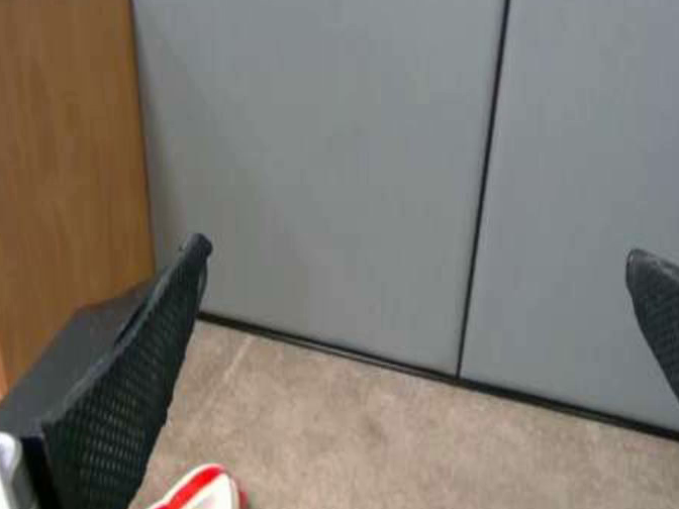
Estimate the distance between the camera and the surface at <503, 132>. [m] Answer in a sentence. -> Seen from the camera, the surface at <503, 132> lies at a depth of 0.69 m.
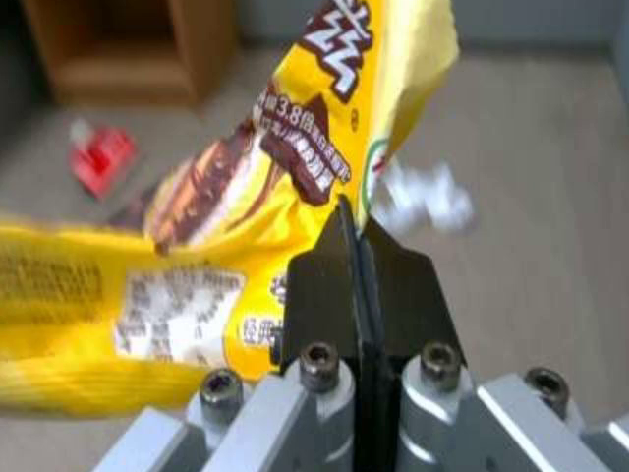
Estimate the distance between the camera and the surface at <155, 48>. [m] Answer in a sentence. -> Seen from the camera, the surface at <155, 48> lies at a depth of 1.32 m.
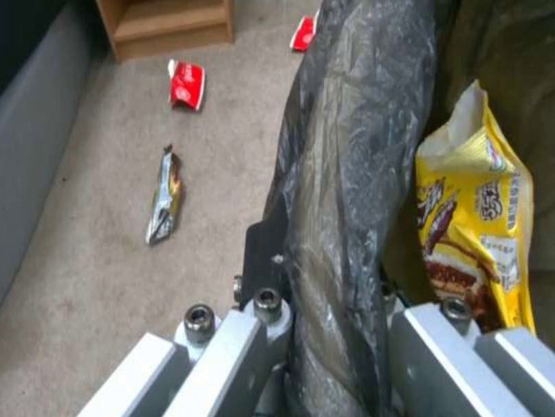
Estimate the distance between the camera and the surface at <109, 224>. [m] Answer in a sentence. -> Seen from the camera, the surface at <109, 224> lies at a depth of 0.75 m.
